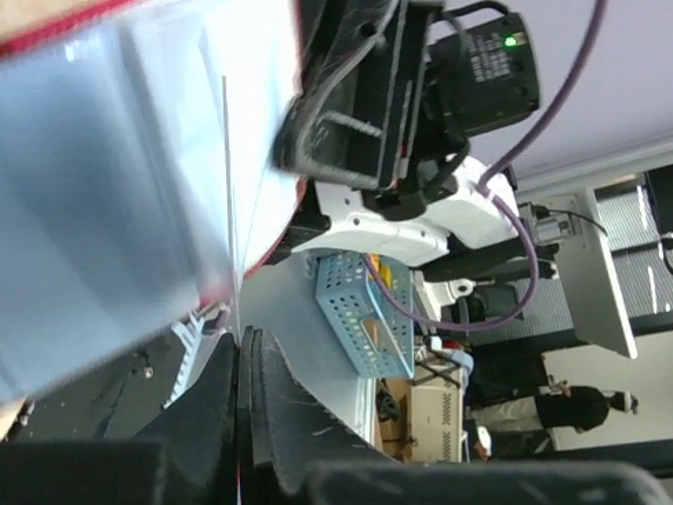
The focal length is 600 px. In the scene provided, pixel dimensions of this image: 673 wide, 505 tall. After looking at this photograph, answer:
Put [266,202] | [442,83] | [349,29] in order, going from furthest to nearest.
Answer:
1. [442,83]
2. [349,29]
3. [266,202]

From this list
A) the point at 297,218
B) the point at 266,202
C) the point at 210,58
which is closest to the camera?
the point at 210,58

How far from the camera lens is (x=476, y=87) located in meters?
0.338

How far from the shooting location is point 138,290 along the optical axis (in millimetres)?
174

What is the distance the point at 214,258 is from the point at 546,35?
653mm

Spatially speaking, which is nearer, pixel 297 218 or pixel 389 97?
pixel 389 97

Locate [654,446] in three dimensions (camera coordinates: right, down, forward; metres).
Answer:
(2.057, 1.277, 4.190)

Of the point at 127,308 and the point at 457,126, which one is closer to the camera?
the point at 127,308

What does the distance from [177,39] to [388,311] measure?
0.943 meters

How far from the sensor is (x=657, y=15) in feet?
2.311

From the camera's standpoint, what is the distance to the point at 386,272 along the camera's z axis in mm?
1124

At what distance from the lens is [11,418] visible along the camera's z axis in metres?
0.332

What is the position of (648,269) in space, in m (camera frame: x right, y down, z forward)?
(2.290, 0.134, 4.787)

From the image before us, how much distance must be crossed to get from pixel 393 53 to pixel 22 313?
0.626 feet

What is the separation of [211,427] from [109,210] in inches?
3.51

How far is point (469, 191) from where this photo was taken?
50.0cm

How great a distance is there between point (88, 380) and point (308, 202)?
21.8 cm

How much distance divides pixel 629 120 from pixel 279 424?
32.54 inches

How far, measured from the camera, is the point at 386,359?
3.058ft

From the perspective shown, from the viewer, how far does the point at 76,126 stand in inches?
5.46

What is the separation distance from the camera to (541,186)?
2.775ft

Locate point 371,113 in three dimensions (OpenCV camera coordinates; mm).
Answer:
(14, -61, 271)

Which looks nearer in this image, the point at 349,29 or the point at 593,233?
the point at 349,29
